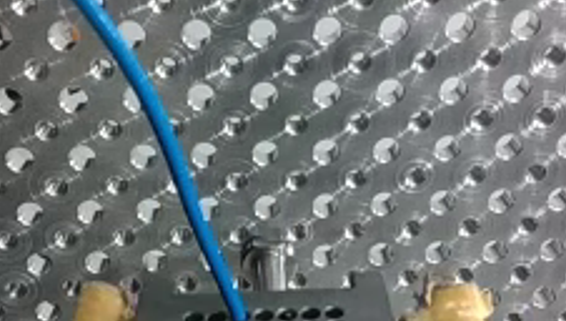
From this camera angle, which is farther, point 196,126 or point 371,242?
point 371,242

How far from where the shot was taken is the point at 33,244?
0.257 meters

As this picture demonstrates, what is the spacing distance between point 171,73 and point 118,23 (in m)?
0.021

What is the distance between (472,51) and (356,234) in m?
0.072

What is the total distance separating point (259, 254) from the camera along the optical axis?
256mm

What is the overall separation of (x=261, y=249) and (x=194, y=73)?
0.064m

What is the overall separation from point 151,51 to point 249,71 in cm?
3.0

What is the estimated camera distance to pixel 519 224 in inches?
10.29

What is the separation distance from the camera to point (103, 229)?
0.256m

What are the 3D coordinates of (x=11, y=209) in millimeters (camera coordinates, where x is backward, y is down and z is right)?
(-252, 16, -91)

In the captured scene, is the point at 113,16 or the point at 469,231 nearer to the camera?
the point at 113,16

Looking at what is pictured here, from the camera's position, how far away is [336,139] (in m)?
0.246

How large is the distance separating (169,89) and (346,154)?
6.1 cm

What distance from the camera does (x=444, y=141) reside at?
0.248 metres

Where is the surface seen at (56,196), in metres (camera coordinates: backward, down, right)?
(-0.251, 0.012, -0.076)

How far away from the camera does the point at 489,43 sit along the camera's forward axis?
23.5cm

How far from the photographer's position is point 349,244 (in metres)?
0.262

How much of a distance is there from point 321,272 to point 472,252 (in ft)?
0.175

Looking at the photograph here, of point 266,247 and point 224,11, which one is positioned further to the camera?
point 266,247

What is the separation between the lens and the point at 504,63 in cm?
23.8

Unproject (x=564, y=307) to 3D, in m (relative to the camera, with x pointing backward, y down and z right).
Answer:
(-0.277, 0.054, 0.103)
